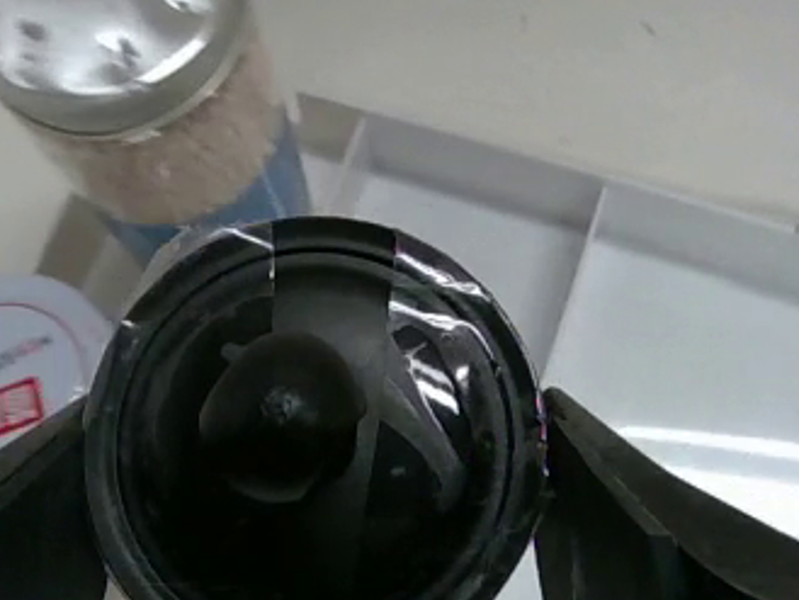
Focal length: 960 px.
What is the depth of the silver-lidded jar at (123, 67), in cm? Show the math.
Actual span ≈ 5.3 cm
Opposite edges: (8, 108), (253, 22)
Apparent span = √((253 - 8)² + (108 - 22)²) = 260 px
Depth = focal length · actual span / apparent span = 960 · 5.3 / 260 = 19.6 cm
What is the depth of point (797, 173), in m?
0.33
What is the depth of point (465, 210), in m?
0.33
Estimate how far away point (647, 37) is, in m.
0.35
